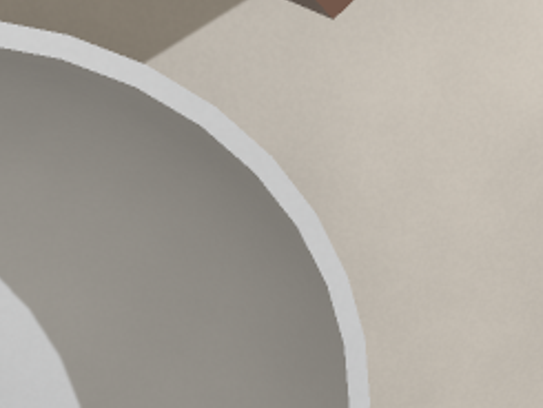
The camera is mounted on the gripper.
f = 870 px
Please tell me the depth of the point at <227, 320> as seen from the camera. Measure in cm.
Approx. 14.0 cm

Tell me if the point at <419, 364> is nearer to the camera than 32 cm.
Yes

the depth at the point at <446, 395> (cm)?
Approx. 16.7 cm

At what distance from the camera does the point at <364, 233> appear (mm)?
Approx. 152 mm

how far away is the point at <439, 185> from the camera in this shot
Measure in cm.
Approx. 15.2 cm

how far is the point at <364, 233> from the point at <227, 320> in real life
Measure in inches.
Approx. 1.1 in

